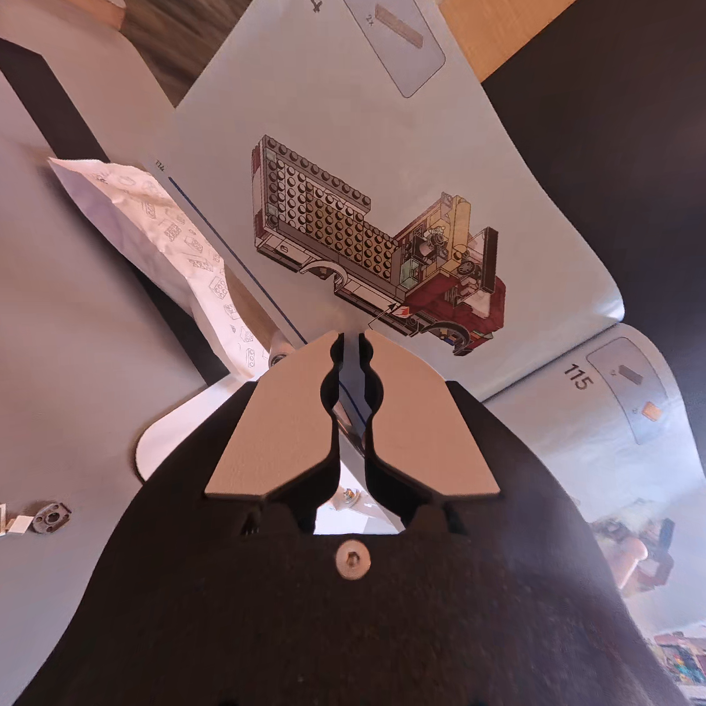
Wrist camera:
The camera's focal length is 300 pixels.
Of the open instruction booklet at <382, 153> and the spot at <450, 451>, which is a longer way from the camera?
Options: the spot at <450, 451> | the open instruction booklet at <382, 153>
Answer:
the open instruction booklet at <382, 153>
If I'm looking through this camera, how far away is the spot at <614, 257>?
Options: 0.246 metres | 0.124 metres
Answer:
0.124 metres
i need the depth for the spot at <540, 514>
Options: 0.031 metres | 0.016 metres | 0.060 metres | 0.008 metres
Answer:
0.060 metres
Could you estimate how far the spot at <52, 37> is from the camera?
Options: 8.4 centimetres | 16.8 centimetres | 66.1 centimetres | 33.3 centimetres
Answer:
33.3 centimetres
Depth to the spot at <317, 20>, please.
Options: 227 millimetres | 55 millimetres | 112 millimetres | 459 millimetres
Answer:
112 millimetres
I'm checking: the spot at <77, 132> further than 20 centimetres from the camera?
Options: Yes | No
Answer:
Yes
